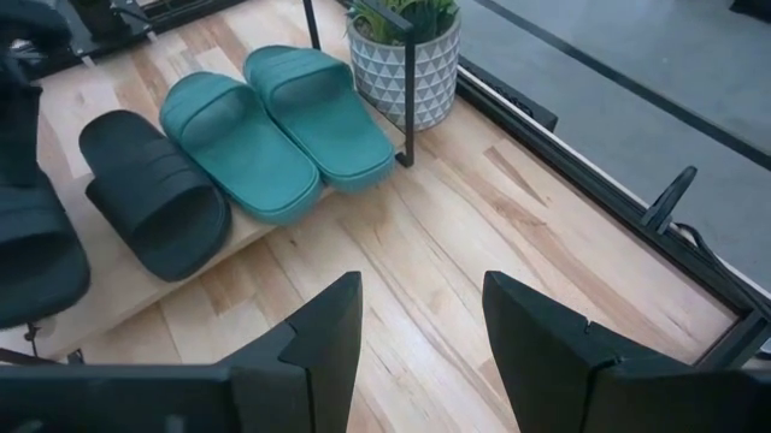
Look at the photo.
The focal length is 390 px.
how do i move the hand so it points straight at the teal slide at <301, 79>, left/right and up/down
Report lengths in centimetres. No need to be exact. 10 centimetres to the left and 5 centimetres up.
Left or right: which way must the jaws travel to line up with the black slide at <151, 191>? Left.
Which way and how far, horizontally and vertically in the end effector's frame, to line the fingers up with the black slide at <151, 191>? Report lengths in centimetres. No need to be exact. 22 centimetres to the left and 5 centimetres down.
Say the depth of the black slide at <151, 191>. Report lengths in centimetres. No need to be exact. ~35 centimetres.
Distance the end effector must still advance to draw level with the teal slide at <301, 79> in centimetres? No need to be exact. ~36 centimetres.
